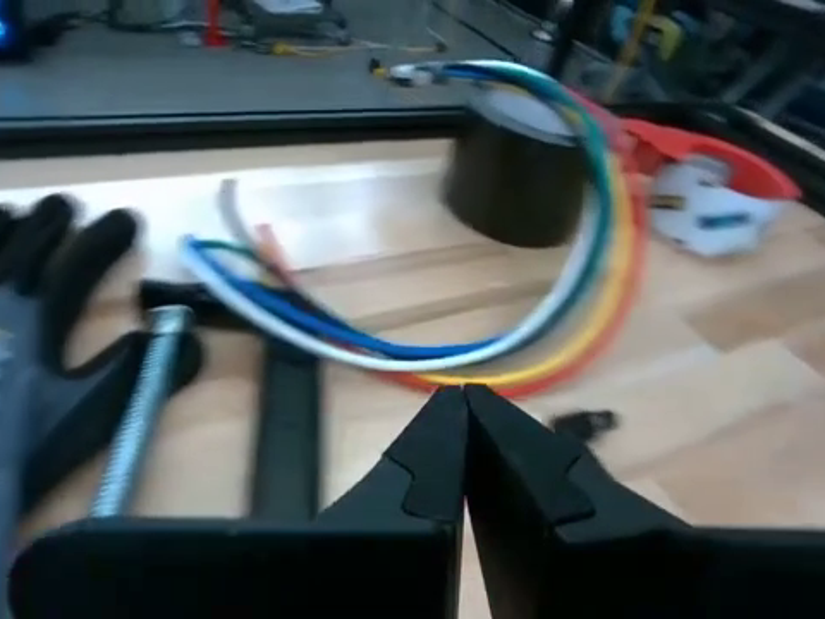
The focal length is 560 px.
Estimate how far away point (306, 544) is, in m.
0.03
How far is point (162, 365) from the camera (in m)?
0.23
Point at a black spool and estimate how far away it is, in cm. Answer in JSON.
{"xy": [514, 181], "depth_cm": 34.1}
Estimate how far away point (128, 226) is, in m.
0.29
